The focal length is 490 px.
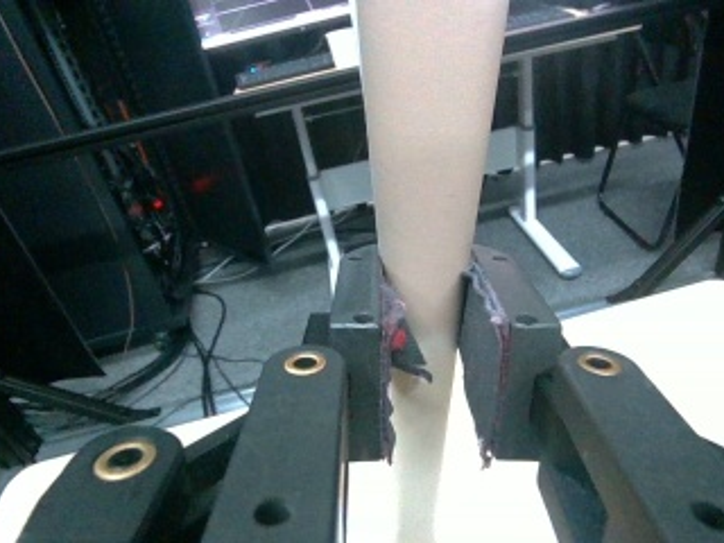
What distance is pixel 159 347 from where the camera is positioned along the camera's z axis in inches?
60.40

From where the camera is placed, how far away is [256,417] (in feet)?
0.20

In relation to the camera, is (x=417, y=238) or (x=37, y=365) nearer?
(x=417, y=238)

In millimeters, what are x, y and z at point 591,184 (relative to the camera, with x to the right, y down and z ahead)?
(986, -374, 2064)

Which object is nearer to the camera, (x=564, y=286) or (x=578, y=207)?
(x=564, y=286)

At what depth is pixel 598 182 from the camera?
6.770 ft

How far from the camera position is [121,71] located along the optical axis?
1.65 meters

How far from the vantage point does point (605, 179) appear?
1991mm

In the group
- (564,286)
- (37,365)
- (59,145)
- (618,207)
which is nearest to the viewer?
(59,145)

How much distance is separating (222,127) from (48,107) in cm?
46.2

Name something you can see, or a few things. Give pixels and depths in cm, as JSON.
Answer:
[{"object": "tapered wooden post", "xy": [431, 184], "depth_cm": 8.1}]

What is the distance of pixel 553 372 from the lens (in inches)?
3.09

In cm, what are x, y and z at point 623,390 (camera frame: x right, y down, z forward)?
(3.6, 1.6, 6.5)

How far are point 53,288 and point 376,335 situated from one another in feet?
5.15

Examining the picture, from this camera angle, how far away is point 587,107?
2.11 metres

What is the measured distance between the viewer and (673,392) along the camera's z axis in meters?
0.43

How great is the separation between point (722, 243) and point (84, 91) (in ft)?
6.56

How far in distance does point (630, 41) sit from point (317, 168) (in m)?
1.44
